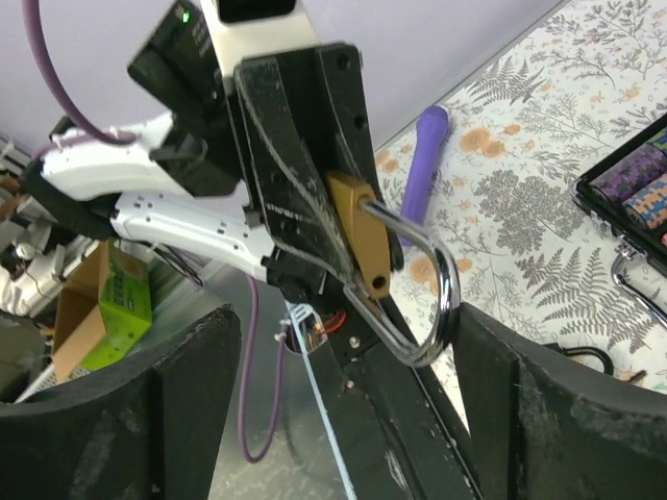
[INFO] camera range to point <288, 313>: 695 mm
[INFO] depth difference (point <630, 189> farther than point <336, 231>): 232 mm
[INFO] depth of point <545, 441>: 76 mm
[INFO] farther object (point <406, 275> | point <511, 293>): point <406, 275>
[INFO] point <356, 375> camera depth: 564 mm
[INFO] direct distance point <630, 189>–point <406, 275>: 274 mm
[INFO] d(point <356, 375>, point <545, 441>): 503 mm
